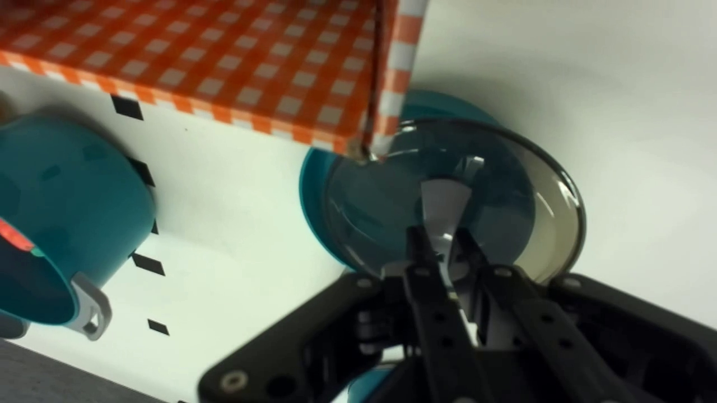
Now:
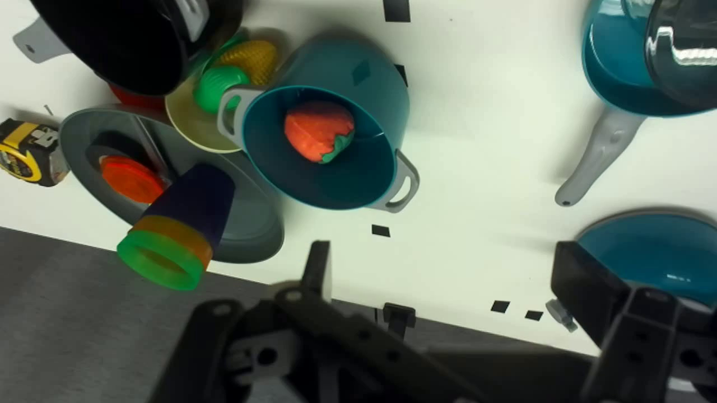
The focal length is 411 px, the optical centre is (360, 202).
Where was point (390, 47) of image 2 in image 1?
[126, 139]
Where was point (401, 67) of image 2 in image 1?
[141, 165]
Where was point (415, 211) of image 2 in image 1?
[190, 314]
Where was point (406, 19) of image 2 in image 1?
[139, 117]
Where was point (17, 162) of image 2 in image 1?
out of view
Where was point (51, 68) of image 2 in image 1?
out of view
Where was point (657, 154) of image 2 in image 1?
hidden
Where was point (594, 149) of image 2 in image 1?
hidden
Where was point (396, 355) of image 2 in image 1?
on the gripper
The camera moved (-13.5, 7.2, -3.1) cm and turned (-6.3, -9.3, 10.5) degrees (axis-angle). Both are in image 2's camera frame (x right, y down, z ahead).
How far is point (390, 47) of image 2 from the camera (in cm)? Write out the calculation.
Same point in image 1: (126, 139)
Lens distortion: small
Without the rotation = (126, 139) rotated by (6.3, 9.3, -10.5) degrees = (193, 134)
Shift in x = 193 - 390 = -197 px
Pixels from centre = 193 - 360 = -167 px
Depth = (focal length * move right - pixels from centre * move ahead) / shift = (411 * (-13.5) - (-167) * (-3.1)) / (-197) = (-5548.5 - 517.7) / (-197) = -6066.2 / (-197) = 30.8 cm
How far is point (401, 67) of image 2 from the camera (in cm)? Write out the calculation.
Same point in image 1: (141, 165)
Lens distortion: small
Without the rotation = (141, 165) rotated by (6.3, 9.3, -10.5) degrees = (212, 156)
Shift in x = 212 - 401 = -189 px
Pixels from centre = 212 - 360 = -148 px
Depth = (focal length * move right - pixels from centre * move ahead) / shift = (411 * (-13.5) - (-148) * (-3.1)) / (-189) = (-5548.5 - 458.8) / (-189) = -6007.3 / (-189) = 31.8 cm
